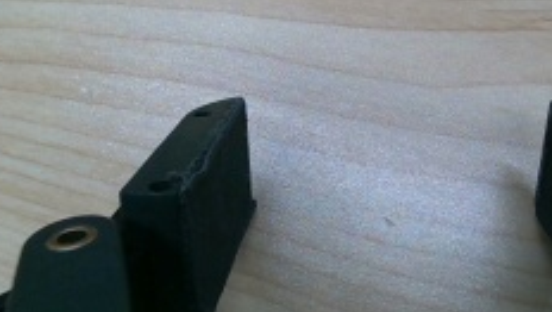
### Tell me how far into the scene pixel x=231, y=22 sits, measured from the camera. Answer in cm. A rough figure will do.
13 centimetres

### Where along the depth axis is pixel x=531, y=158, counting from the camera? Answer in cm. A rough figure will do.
11 centimetres

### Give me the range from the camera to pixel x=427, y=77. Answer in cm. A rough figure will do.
12 centimetres

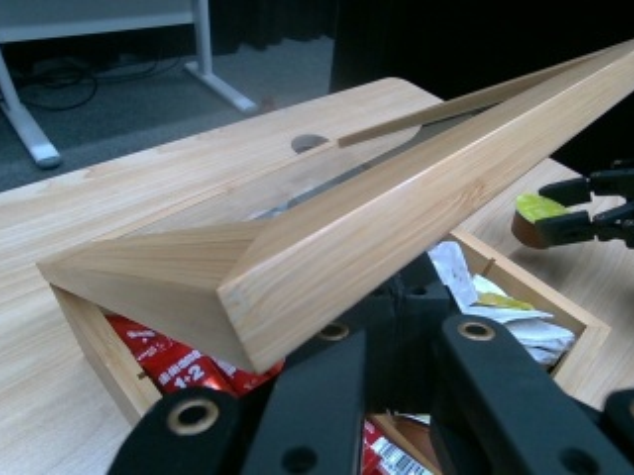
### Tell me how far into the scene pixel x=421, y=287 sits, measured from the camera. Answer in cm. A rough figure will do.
8 centimetres

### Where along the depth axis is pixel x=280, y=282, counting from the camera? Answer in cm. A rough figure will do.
6 centimetres

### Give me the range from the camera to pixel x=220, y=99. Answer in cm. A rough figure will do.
188 centimetres

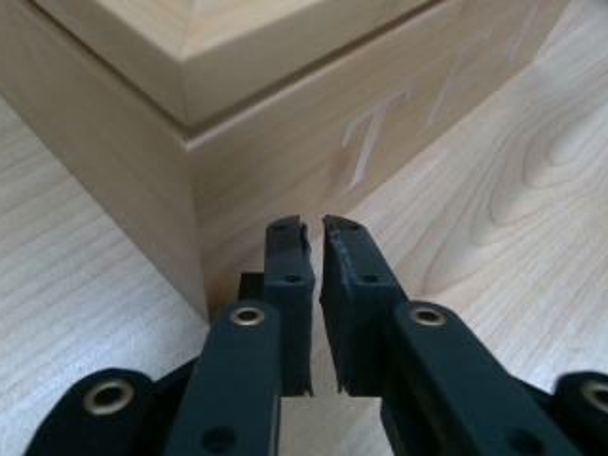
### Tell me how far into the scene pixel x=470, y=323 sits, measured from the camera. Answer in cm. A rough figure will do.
14 centimetres

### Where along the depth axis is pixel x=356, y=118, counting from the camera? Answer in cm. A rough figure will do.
11 centimetres

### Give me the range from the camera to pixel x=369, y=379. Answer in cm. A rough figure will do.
8 centimetres

